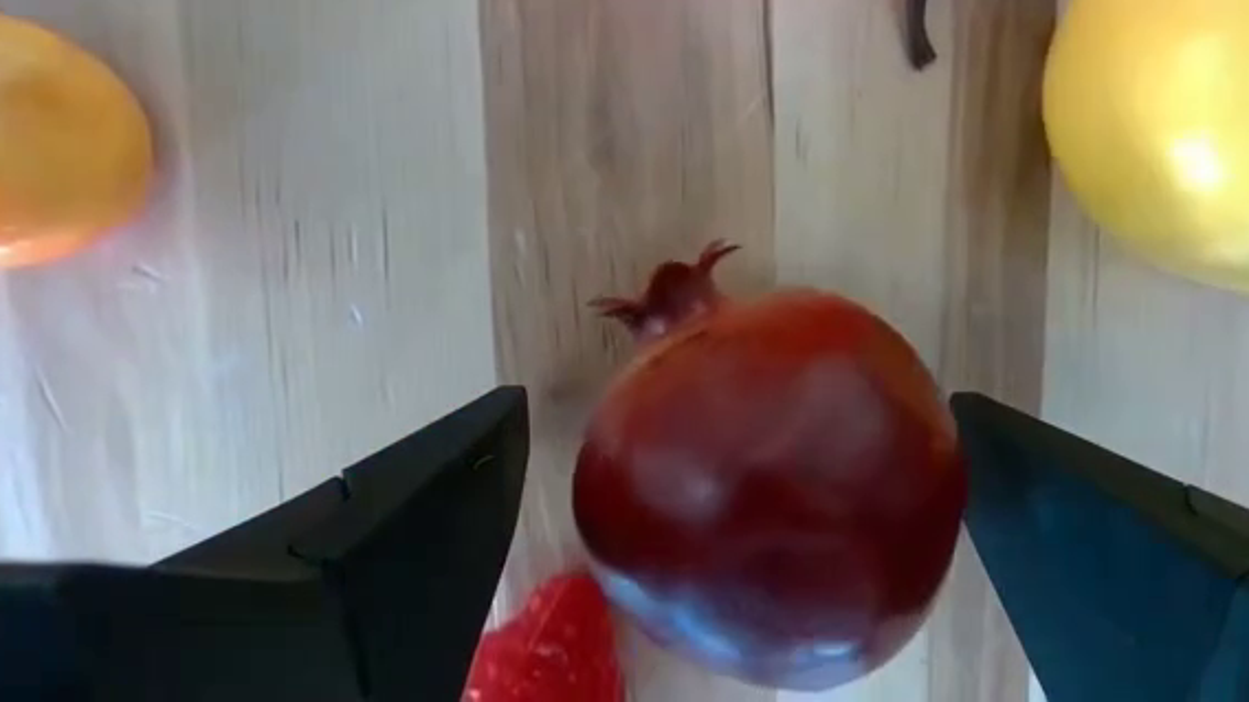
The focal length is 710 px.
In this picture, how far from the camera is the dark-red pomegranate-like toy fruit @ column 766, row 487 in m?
0.073m

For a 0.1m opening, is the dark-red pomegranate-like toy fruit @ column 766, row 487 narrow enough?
yes

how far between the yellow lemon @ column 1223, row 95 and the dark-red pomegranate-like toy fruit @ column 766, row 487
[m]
0.066m

